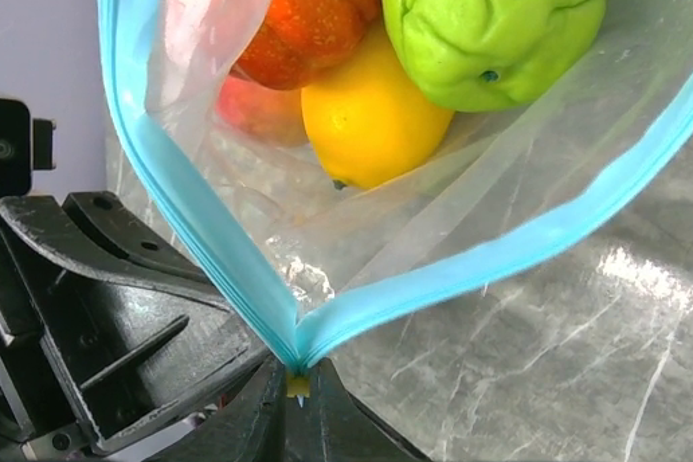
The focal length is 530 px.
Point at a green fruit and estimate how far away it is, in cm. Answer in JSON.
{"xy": [478, 46], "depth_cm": 15.4}
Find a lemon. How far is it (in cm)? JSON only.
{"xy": [371, 125], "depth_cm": 21.2}
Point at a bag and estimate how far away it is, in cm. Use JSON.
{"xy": [392, 247], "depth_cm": 28.8}
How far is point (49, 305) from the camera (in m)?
0.182
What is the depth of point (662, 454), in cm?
20.4
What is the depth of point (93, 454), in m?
0.186
